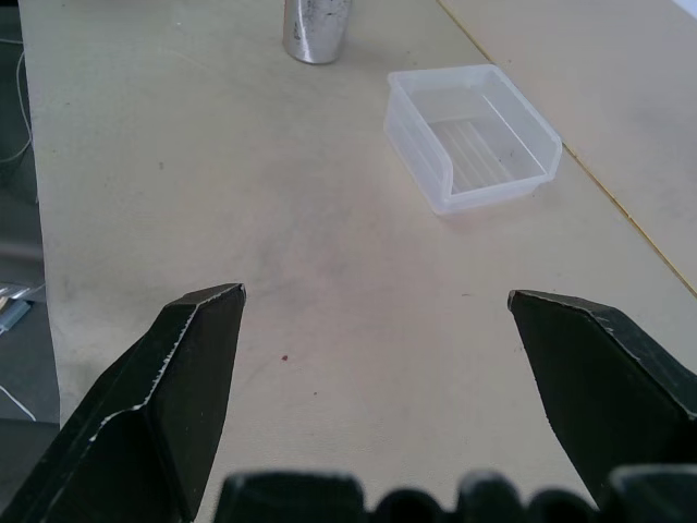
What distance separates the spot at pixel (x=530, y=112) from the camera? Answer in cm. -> About 34.1 centimetres.
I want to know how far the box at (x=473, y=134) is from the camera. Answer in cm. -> About 35.6 centimetres.
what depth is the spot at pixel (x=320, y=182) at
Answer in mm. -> About 304 millimetres.
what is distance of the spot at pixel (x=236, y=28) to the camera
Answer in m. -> About 0.381 metres.
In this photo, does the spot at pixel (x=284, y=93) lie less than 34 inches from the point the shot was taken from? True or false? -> True.
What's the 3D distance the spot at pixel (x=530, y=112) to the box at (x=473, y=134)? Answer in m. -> About 0.046 metres.
